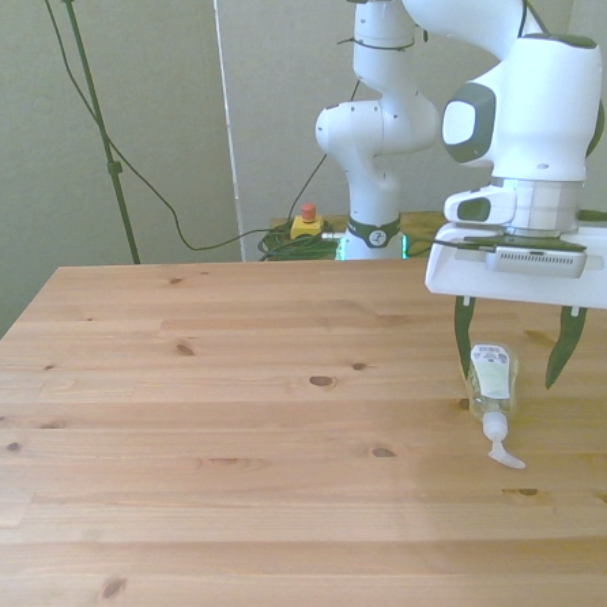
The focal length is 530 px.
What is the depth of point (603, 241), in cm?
51.6
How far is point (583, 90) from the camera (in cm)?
46.9
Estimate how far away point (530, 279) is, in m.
0.544
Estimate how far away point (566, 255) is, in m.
0.531
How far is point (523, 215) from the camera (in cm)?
50.7
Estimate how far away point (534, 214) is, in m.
0.502
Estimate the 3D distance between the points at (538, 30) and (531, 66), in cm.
20.4
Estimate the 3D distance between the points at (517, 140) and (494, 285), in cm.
14.5
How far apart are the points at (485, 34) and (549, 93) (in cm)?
25.0
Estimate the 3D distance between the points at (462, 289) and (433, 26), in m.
0.357
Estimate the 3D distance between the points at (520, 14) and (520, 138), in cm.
24.7
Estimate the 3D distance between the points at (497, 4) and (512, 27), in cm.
3.3
